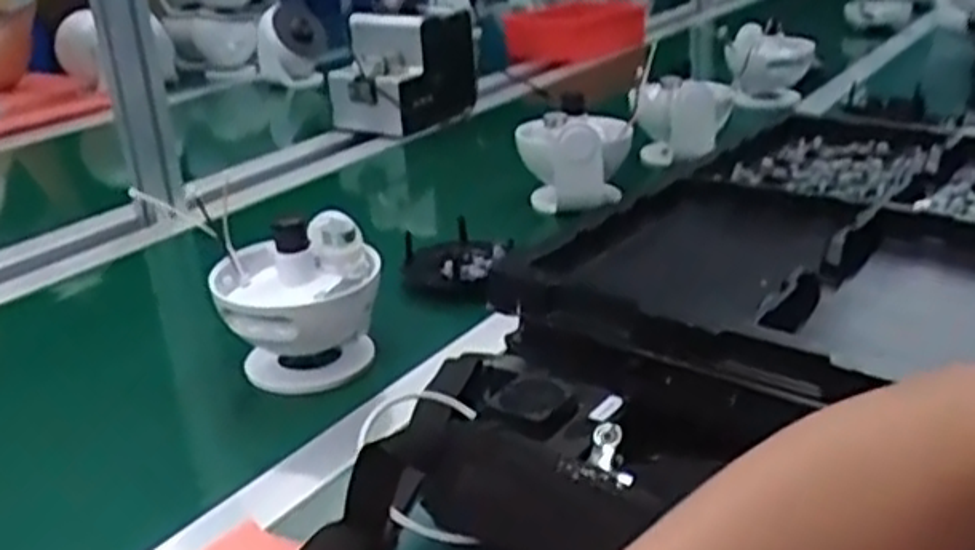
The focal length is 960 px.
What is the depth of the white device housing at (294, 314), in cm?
69.9
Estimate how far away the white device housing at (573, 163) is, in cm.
100.1
